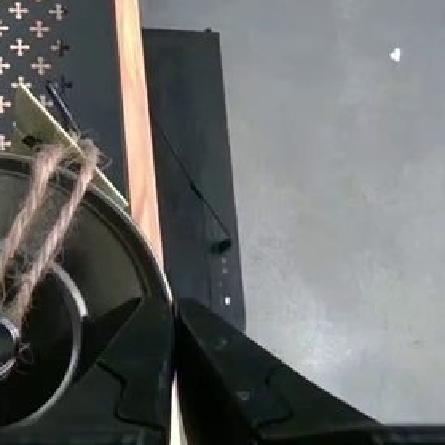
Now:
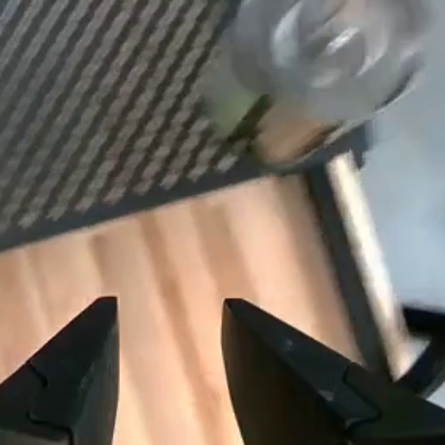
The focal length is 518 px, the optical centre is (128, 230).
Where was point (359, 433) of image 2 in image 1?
on the gripper
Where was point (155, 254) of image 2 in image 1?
out of view
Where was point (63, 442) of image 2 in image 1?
on the gripper
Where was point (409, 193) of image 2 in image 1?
[291, 329]
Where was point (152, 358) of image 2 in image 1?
out of view
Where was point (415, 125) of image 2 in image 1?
[310, 260]
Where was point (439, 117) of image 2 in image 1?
[334, 258]
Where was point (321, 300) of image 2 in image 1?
out of view
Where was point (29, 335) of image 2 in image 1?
out of view
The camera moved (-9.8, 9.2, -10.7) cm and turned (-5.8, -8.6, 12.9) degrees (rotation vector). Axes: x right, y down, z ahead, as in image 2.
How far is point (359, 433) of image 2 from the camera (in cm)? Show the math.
Match in image 1: it moves with the camera, so can't triangulate
Depth ~ 5.6 cm
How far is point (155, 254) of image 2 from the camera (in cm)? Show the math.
Match in image 1: out of view, so can't triangulate
Depth ~ 42.0 cm
